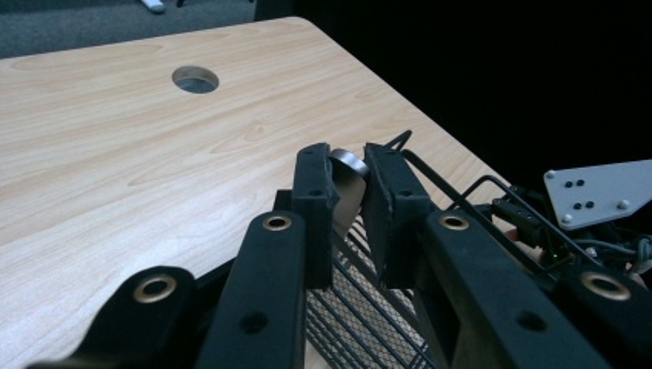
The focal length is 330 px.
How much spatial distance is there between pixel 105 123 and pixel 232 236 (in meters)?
0.159

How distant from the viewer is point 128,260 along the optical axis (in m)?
0.234

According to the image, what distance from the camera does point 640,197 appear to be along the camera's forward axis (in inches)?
8.59

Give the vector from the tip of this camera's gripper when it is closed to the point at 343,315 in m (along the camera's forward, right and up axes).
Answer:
(0.148, 0.009, -0.105)

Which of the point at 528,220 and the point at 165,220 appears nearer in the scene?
the point at 165,220

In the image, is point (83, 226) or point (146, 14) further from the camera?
point (146, 14)

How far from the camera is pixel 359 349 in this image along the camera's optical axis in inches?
9.61

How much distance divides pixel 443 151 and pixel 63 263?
1.329ft

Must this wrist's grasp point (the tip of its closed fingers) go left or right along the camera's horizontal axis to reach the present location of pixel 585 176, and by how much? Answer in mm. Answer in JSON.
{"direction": "right", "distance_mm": 185}

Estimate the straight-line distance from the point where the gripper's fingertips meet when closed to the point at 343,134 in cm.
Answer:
29.1

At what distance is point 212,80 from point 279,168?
0.141 meters

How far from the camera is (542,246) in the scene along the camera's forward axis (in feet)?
0.948

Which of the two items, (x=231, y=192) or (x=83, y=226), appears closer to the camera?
(x=83, y=226)

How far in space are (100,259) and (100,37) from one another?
1467mm

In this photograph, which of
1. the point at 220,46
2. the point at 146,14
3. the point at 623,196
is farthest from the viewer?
the point at 146,14

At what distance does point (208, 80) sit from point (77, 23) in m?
1.383

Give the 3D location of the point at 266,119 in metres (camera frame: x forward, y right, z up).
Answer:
(0.370, -0.066, 0.073)

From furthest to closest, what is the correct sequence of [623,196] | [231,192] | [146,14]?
[146,14], [231,192], [623,196]

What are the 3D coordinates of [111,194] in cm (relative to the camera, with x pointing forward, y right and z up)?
(26.0, -16.8, -0.8)

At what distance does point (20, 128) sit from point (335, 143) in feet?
0.927

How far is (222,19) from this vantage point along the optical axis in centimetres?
166.9

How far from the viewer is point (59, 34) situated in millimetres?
1259

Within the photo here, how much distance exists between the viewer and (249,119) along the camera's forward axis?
361 millimetres

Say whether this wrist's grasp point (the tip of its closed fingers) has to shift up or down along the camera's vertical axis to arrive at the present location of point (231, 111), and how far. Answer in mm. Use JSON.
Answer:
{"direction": "up", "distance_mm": 74}

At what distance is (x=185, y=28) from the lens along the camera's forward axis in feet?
5.002

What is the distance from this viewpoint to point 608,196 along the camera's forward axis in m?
0.228

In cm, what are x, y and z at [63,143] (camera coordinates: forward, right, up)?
(27.3, -21.7, 3.4)
